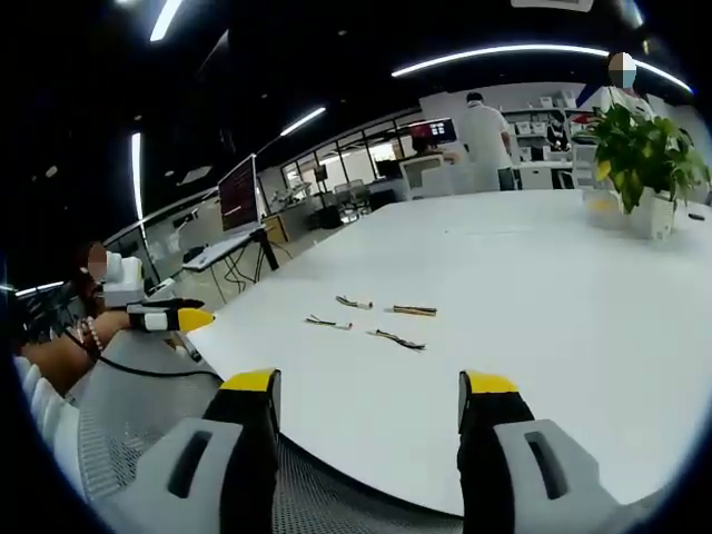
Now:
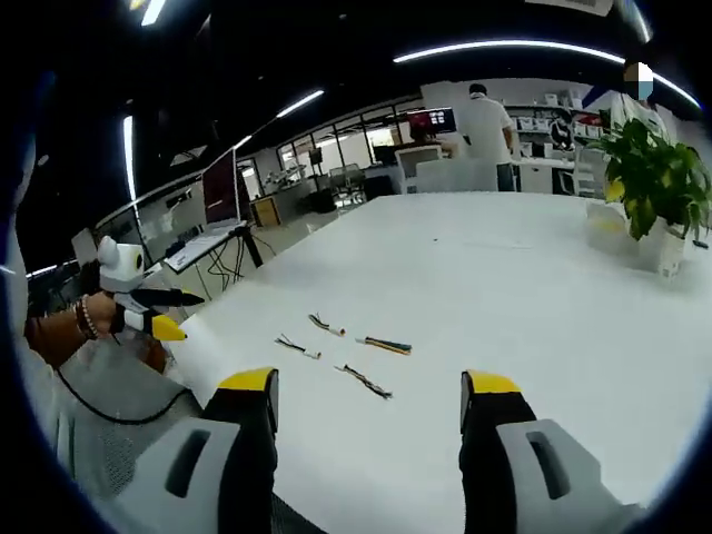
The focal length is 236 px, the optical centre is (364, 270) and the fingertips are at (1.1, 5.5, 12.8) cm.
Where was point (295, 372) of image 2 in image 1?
[325, 342]
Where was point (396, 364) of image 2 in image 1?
[424, 324]
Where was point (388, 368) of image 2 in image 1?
[418, 328]
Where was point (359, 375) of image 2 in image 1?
[391, 335]
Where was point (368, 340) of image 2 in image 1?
[396, 308]
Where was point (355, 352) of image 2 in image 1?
[384, 319]
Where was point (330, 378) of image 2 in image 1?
[362, 342]
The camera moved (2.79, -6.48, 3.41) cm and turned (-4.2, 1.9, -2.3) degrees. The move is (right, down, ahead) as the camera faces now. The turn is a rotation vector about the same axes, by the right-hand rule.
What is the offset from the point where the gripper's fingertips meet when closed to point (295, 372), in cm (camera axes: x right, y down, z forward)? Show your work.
Same point in image 1: (325, 342)
Lens distortion: too large to triangulate
Depth ~ 29.8 cm
Right of the camera ~ -9.7 cm
Down from the camera ~ 14.2 cm
From the fingertips = (right, down, depth) - fingertips = (-9.7, 14.2, 29.8) - (1.1, 5.5, 12.8) = (-10.8, 8.7, 17.0) cm
Between the fingers? no
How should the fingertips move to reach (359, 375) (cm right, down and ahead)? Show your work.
Same point in image 1: (391, 335)
Lens distortion: too large to triangulate
Depth ~ 27.2 cm
Right of the camera ~ -0.6 cm
Down from the camera ~ 13.0 cm
From the fingertips = (right, down, depth) - fingertips = (-0.6, 13.0, 27.2) - (1.1, 5.5, 12.8) = (-1.7, 7.5, 14.4) cm
Between the fingers? no
